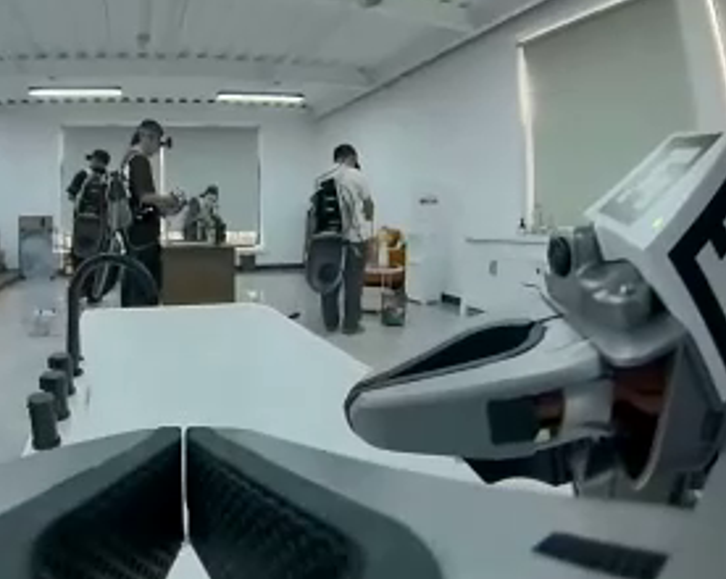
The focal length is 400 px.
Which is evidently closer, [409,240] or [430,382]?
[430,382]

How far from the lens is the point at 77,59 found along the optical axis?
308.5 cm

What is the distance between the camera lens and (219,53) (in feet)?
12.74

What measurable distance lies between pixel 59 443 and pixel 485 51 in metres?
4.60

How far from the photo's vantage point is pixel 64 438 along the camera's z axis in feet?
1.62

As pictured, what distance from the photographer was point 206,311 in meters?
1.46

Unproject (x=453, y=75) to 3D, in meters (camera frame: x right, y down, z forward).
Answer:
(1.112, -2.229, 4.210)

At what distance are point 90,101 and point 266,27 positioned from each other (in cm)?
221.0

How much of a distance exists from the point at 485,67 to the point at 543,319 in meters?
4.45

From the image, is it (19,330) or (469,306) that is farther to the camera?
(469,306)

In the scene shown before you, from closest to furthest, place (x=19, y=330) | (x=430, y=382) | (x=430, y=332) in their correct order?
(x=430, y=382) → (x=19, y=330) → (x=430, y=332)

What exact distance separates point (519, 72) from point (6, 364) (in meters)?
4.81

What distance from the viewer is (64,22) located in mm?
2408

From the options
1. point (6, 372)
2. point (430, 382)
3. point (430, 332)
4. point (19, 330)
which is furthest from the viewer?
point (430, 332)

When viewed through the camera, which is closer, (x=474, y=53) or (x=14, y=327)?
(x=14, y=327)

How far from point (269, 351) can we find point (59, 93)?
13.830 feet

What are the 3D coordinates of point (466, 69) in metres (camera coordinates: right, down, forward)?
(1.225, -2.209, 4.077)

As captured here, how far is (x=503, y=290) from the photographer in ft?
11.46

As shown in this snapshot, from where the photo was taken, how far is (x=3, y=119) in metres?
2.95

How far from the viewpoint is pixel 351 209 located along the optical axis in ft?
10.26

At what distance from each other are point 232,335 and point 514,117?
3597 mm

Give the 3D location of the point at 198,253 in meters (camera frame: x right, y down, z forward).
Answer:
(-0.968, -0.206, 2.259)

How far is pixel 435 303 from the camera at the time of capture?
469.7 cm
